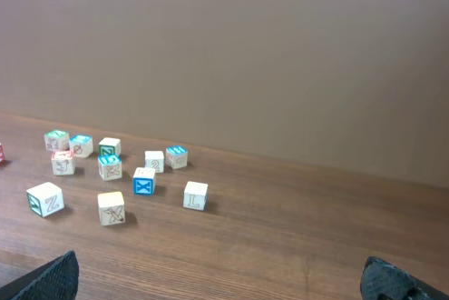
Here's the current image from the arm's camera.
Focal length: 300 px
the whitish double block located at (44, 195) lateral side relative to the gripper = Left
the blue-faced cube located at (143, 178) ahead of fingertips along the gripper's axis = 319 mm
the blue-faced cube located at (143, 178) sideways correction = 117 mm left
the whitish double block located at (44, 195) depth estimate = 371 mm
